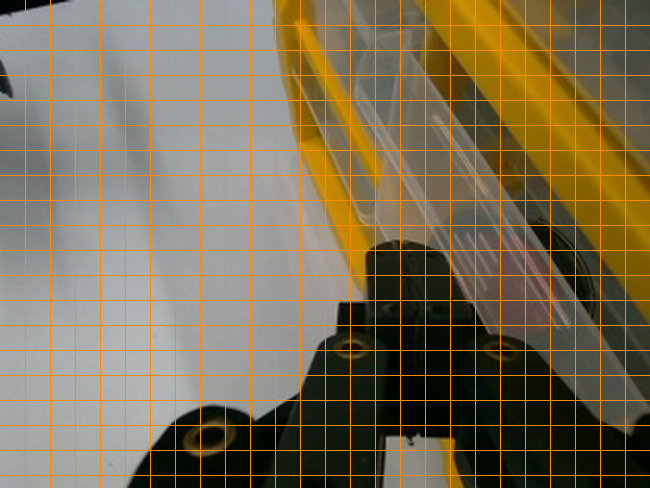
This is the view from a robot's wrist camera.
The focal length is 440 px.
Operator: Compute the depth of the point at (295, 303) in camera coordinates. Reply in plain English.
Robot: Along the camera's viewing axis, the point at (295, 303) is 11.5 inches out.
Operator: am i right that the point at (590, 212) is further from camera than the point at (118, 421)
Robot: no
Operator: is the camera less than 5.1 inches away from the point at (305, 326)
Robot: no
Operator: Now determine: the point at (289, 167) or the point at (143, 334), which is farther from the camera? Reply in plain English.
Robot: Of the point at (289, 167) and the point at (143, 334), the one sitting further away is the point at (289, 167).
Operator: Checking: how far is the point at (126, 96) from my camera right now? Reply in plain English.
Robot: In this image, the depth of the point at (126, 96) is roughly 14.9 inches.
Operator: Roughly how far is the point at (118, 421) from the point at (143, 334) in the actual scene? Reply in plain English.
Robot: The 3D distance between the point at (118, 421) and the point at (143, 334) comes to 2.0 inches.
